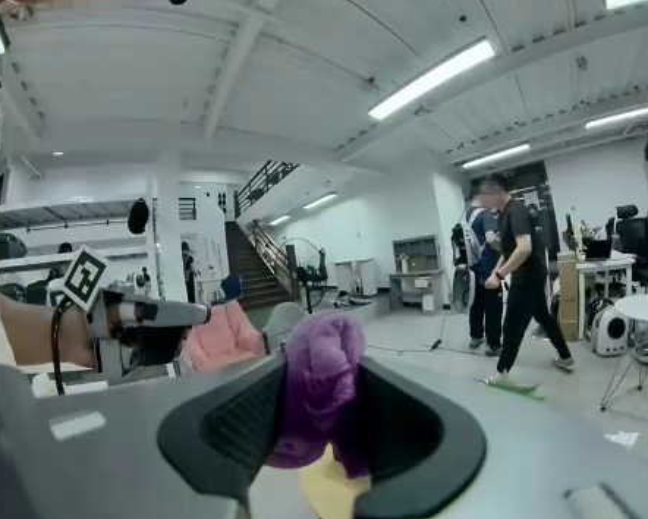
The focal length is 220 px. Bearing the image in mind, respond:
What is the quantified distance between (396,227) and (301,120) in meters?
2.647

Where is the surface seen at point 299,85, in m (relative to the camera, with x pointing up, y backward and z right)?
(1.771, -1.871, -0.251)

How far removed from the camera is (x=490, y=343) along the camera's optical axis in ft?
6.004

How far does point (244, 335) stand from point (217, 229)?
3.139 metres

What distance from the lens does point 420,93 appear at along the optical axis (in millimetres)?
1552

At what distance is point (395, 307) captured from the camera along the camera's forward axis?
4.117 m

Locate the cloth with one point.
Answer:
(318, 384)

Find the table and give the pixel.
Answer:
(329, 500)

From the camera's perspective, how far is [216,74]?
1524 mm

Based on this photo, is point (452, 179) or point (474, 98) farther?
point (452, 179)

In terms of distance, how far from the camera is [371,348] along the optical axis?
105.10 inches

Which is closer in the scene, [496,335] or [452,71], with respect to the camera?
[452,71]

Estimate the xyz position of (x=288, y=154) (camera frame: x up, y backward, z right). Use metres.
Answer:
(1.472, -2.878, -0.508)

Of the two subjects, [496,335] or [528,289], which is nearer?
[528,289]

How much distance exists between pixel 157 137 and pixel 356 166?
3075mm

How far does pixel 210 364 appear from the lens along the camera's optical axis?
1632 mm

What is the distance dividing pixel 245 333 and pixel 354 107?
2.815 m

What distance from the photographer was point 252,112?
216.6cm

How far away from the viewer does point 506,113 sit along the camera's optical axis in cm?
242.1
